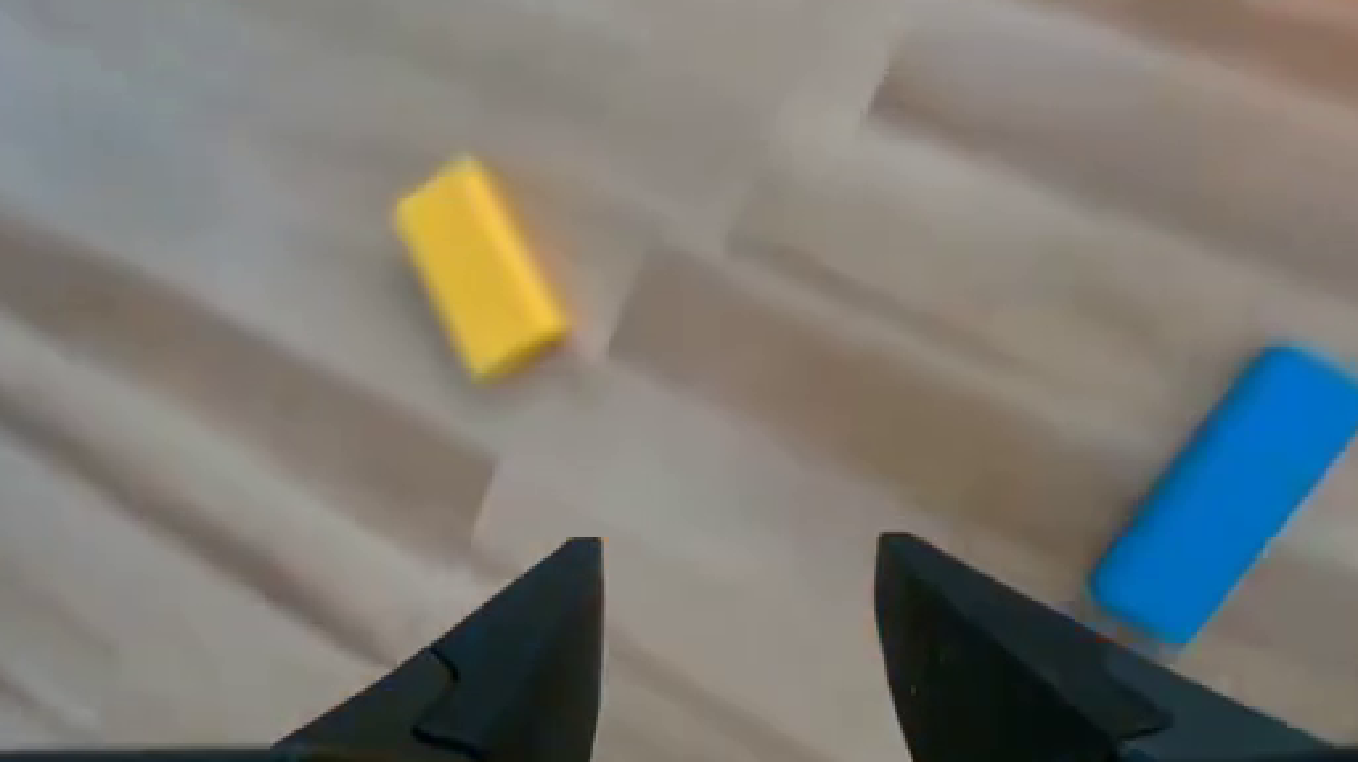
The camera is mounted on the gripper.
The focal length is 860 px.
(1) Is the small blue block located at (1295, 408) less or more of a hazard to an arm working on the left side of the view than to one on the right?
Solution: Less
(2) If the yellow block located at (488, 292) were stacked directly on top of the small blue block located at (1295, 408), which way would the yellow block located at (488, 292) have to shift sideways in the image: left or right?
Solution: Right
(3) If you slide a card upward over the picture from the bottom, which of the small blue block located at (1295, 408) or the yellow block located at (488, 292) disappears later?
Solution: The yellow block
